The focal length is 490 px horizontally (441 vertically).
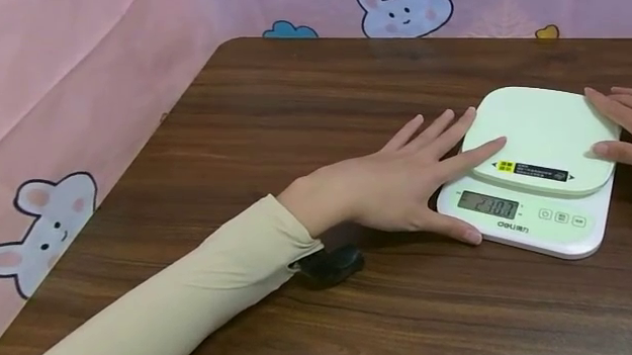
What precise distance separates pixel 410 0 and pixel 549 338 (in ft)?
1.53

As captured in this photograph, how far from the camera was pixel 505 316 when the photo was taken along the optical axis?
1.200 feet

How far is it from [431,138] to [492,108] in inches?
3.09

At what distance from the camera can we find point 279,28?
28.15 inches

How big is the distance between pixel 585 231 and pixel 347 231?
20.3cm

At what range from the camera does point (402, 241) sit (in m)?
0.43

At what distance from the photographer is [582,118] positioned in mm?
432

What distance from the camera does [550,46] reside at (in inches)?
22.29

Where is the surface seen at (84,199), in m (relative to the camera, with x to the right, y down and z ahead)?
(-0.223, 0.022, 0.551)

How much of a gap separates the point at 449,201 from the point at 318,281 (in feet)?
0.45

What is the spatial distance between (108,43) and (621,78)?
561mm

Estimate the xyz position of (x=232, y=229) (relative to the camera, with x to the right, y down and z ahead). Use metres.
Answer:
(-0.057, 0.041, 0.379)

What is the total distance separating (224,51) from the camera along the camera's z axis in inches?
28.73

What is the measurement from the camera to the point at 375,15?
63.7 cm

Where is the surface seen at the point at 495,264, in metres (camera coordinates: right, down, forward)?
(0.152, 0.083, 0.397)

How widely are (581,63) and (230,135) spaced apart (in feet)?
1.43

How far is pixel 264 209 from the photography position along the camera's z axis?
1.260ft

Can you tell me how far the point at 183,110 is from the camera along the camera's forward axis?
0.65 metres
